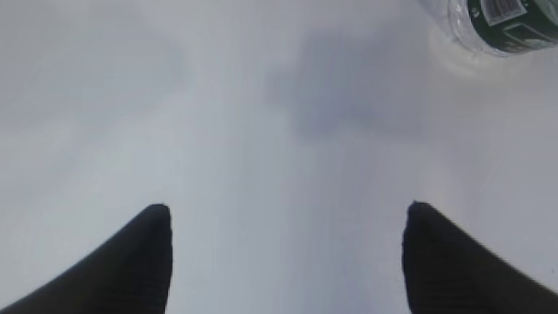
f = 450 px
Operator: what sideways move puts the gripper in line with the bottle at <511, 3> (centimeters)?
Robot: 10.5 cm to the right, approximately.
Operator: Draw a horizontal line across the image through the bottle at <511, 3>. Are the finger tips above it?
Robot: No.
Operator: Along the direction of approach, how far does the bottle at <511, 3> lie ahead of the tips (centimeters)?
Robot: About 11.8 cm, forward only.
